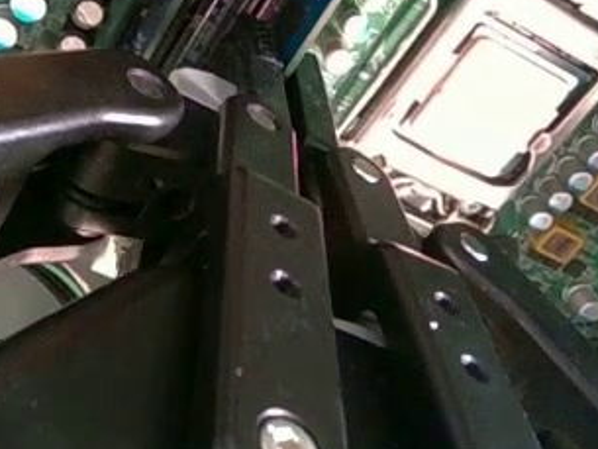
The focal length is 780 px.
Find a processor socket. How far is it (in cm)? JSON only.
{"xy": [512, 67], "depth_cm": 18.2}
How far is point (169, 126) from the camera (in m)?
0.12
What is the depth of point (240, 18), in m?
0.17
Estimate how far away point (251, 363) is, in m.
0.07
